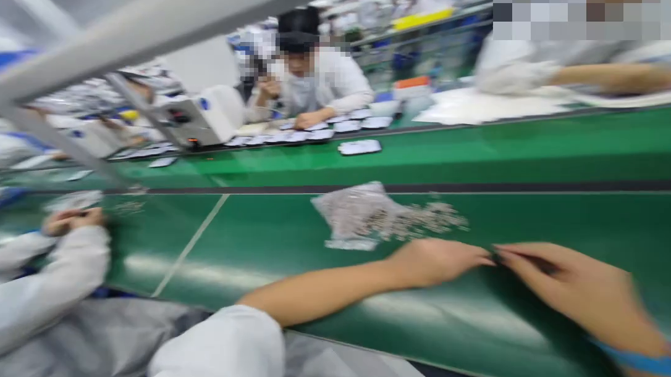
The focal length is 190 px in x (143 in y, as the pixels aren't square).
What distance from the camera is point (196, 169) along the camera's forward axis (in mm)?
952

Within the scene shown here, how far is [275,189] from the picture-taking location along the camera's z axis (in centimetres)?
123.1

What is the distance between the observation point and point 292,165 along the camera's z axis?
3.605 ft

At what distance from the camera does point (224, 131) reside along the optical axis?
809mm

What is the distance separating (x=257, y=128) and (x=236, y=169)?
327 mm

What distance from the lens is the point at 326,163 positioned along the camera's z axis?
1140 mm

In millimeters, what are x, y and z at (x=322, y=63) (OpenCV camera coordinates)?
(-64, -769, 912)

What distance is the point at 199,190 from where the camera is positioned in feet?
3.589

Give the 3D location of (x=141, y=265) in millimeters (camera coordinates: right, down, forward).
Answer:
(-550, 295, 444)

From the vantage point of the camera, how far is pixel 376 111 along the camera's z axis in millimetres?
891

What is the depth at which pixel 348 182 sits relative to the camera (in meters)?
1.271

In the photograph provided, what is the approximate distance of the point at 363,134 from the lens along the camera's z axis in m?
0.765

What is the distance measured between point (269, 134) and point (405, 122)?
21.26 inches

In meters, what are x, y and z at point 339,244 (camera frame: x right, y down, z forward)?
(0.004, 0.149, 0.403)
